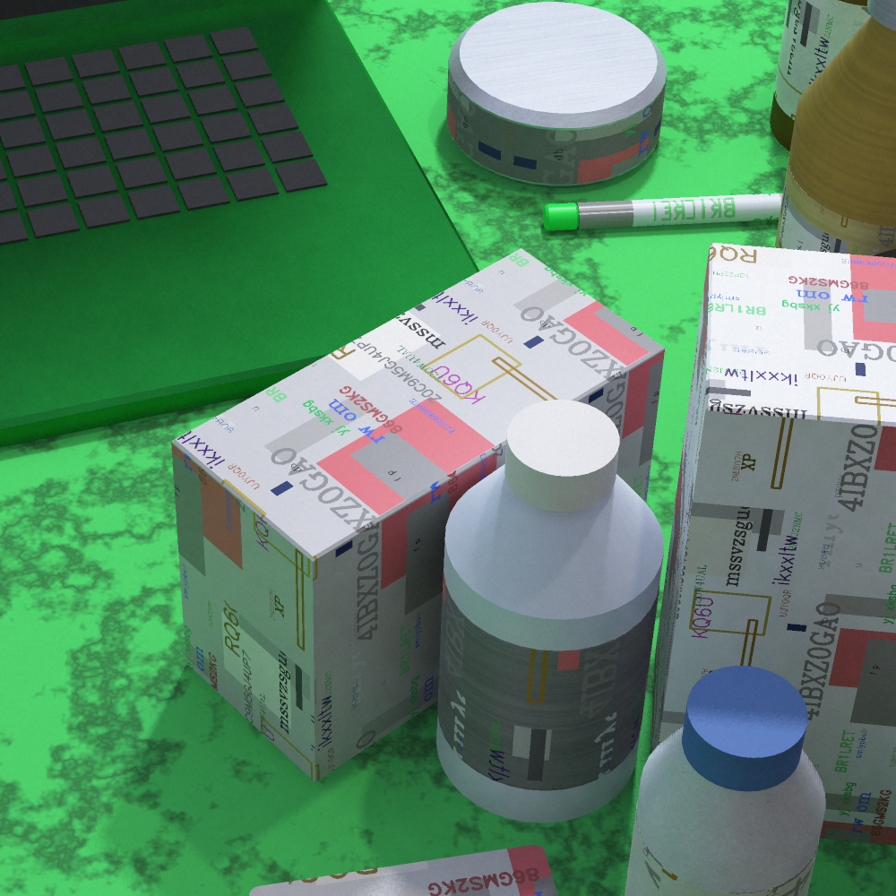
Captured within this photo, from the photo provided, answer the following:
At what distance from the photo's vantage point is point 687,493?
24.98 inches

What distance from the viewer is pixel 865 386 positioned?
1.945ft

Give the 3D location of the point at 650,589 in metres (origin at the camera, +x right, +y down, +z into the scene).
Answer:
(0.055, 0.038, 0.649)

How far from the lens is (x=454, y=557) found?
650mm

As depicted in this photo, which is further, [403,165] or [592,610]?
[403,165]

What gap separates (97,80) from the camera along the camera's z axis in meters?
0.942

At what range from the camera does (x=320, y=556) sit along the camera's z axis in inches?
25.23

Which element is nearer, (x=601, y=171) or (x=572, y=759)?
(x=572, y=759)

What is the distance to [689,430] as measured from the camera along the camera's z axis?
2.147ft

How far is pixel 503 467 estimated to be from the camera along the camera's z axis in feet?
2.137

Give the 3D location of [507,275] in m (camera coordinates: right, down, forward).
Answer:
(0.018, -0.053, 0.730)

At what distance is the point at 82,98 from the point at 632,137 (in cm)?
21.6

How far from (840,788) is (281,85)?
0.401 metres

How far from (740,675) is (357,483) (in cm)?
12.5

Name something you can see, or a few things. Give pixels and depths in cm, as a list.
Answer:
- pen (662, 211): 89.9 cm

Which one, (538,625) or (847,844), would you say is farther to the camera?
(847,844)

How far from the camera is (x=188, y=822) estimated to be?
69.2 cm

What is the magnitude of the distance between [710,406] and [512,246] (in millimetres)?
317
